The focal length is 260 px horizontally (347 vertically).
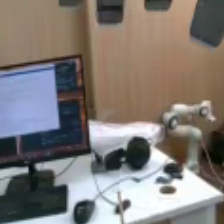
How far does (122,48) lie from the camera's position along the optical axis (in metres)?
2.752

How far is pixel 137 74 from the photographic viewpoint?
2827 millimetres

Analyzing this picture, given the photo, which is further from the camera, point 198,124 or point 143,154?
point 198,124

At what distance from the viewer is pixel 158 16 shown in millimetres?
2853

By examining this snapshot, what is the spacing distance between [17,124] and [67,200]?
0.331 meters

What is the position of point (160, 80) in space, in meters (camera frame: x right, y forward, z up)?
(0.528, 2.915, 0.262)

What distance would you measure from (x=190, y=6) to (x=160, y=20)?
395mm

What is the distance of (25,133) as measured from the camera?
1070mm

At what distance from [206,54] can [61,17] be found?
166.9 centimetres

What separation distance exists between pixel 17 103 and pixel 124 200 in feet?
1.733

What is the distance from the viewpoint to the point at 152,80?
288.6cm

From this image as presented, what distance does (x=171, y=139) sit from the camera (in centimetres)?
309.2

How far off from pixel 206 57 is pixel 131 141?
7.317 feet

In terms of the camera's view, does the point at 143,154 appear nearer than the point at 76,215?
No

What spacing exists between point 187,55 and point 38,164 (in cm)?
219.9

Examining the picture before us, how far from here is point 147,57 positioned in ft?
9.335

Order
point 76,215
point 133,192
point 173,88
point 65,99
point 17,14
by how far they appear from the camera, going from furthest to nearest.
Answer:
point 173,88 → point 17,14 → point 65,99 → point 133,192 → point 76,215

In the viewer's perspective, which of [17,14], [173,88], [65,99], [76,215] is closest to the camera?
[76,215]

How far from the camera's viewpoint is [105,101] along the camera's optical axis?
274.2 centimetres

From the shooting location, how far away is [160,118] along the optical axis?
2.927m

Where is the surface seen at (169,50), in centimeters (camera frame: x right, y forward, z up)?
(63.6, 292.2, 51.7)

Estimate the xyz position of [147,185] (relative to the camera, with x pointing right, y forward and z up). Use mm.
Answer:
(132, 1013, -210)

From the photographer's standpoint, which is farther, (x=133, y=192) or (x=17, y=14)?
(x=17, y=14)
